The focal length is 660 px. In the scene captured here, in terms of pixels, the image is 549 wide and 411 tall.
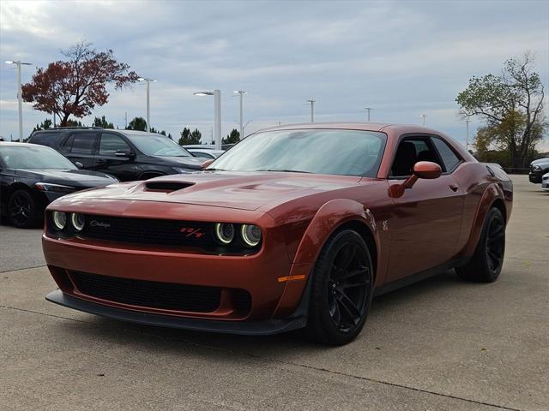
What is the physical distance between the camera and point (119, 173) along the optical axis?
40.7ft

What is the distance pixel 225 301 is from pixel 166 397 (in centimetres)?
64

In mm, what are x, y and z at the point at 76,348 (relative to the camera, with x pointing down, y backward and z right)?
(806, -3727, -1115)

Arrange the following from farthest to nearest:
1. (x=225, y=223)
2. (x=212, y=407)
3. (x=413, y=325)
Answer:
(x=413, y=325) → (x=225, y=223) → (x=212, y=407)

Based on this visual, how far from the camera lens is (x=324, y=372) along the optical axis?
11.0 feet

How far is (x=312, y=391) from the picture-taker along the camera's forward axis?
306 cm

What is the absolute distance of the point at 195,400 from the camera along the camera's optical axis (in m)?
2.94

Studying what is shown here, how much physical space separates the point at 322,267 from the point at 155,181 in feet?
4.04

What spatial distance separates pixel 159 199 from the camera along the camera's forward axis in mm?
3682

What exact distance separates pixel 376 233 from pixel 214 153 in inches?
642

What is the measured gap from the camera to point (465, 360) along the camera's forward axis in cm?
355

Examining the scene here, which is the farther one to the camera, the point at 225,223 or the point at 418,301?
the point at 418,301

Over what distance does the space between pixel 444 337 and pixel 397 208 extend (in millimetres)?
882

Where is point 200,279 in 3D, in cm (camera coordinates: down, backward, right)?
(38, -338, -38)

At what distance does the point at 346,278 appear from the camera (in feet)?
12.6

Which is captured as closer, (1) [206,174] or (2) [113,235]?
(2) [113,235]

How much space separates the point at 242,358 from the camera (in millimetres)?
3551

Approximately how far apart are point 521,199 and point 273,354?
15159mm

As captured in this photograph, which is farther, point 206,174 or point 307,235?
point 206,174

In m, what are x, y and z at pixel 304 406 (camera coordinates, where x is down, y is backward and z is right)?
(0.88, -2.88, 0.13)

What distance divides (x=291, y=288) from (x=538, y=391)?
1281 mm

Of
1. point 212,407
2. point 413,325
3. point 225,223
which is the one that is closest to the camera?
point 212,407

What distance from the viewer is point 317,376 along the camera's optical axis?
3275mm
